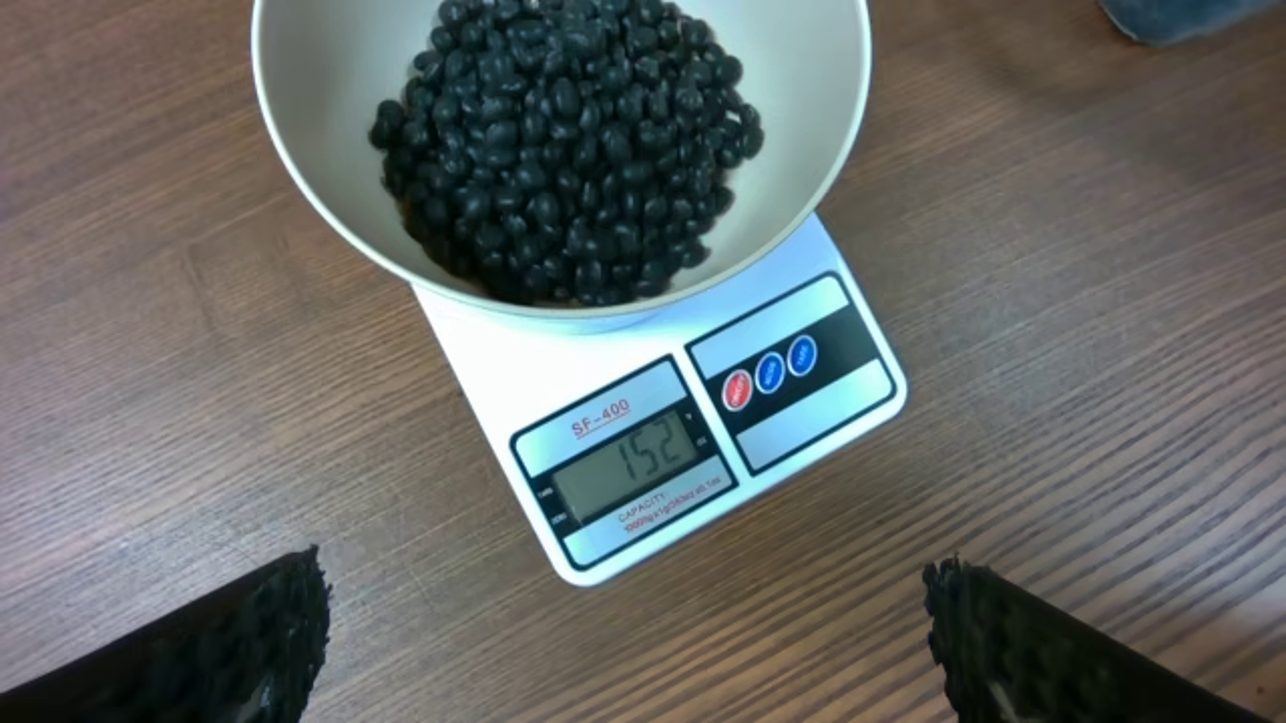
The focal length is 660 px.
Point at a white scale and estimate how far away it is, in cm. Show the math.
Location: (654, 418)
Opposite edges: (491, 445), (847, 267)
Size in the image = √((847 - 491)² + (445 - 267)²) = 398 px
Real size ≈ 15.2 cm
Distance from the camera = focal length × real size / size in the image = 660 × 15.2 / 398 = 25.2 cm
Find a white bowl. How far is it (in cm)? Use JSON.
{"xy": [336, 47], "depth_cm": 20.2}
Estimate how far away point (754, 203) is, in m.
0.223
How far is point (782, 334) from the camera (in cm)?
25.1
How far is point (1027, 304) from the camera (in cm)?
28.3
